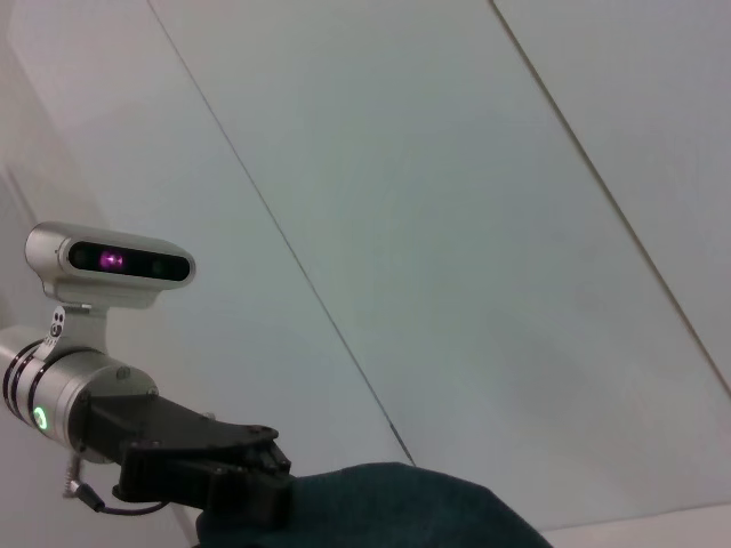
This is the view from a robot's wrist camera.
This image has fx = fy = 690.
Given point column 401, row 182 and point column 8, row 156, return the one closer to the camera. Point column 401, row 182.
Given point column 244, row 332 and point column 703, row 186, return the one closer to the camera. Point column 703, row 186.
Given point column 374, row 109 and point column 203, row 266, return the one closer to the camera. Point column 374, row 109.
What's the depth to point column 118, row 148 (centimeters)? A rough figure will do. Spell it out. Ninety-seven centimetres.
